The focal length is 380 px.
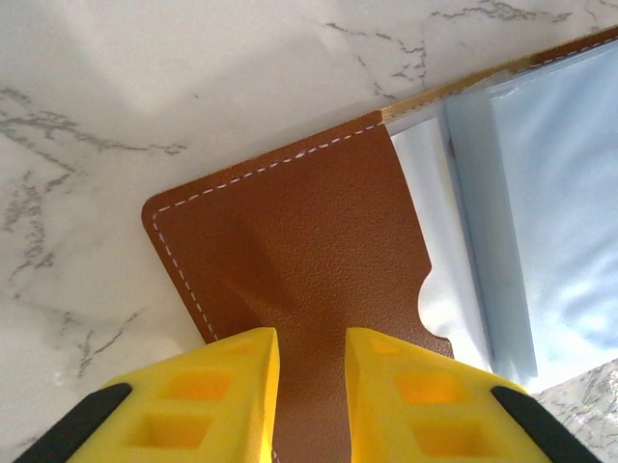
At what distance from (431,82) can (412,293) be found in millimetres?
55

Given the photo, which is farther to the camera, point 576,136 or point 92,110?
point 576,136

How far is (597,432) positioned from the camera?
165mm

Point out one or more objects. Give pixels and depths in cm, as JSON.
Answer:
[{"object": "pale card", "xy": [541, 192], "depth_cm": 10.0}]

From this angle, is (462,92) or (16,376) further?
(462,92)

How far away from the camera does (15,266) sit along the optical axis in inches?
2.84

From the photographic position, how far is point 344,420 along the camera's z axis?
0.102 metres

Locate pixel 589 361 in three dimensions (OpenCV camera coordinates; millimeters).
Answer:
(92, 43, 123)

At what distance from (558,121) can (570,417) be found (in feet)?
0.419

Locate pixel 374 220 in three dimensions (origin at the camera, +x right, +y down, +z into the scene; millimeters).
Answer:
(16, -2, 94)

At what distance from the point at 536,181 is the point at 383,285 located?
0.049m

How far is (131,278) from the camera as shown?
0.263 feet

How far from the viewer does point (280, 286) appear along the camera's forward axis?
0.291ft

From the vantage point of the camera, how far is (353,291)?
95mm

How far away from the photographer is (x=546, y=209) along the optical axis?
4.00 inches

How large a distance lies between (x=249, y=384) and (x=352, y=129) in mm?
59

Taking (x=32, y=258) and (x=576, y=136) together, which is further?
(x=576, y=136)

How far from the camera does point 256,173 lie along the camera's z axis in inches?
3.26
